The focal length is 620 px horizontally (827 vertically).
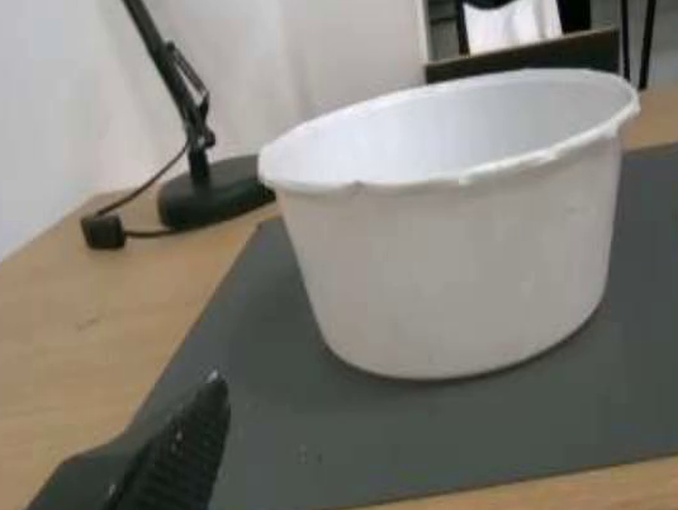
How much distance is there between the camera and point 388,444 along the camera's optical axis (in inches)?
12.17

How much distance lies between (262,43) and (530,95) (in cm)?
51.4

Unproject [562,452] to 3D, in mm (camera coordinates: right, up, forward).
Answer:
(102, -68, 270)

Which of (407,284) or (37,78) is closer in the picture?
(407,284)

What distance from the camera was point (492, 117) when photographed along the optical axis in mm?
488

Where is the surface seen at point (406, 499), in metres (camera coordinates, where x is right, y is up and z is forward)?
(0.031, -0.083, 0.277)

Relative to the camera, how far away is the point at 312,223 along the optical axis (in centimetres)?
34.1

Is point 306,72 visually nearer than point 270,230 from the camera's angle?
No

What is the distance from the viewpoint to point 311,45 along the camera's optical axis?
884mm

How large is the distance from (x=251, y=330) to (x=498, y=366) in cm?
19.2

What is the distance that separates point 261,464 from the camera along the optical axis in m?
0.321

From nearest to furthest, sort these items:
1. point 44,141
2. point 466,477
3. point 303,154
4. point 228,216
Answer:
1. point 466,477
2. point 303,154
3. point 228,216
4. point 44,141

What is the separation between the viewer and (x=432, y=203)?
310 mm

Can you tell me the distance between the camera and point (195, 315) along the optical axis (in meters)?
0.503

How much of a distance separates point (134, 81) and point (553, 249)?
0.739 meters

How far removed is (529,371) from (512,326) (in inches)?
0.79

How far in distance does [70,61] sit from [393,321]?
29.03 inches

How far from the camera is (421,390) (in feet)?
1.114

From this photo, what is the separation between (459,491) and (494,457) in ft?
0.075

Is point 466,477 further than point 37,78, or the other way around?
point 37,78

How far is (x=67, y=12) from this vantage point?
906 millimetres

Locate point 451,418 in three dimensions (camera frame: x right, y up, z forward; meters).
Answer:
(0.058, -0.063, 0.311)

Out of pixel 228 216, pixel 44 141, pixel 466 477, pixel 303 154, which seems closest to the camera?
pixel 466 477
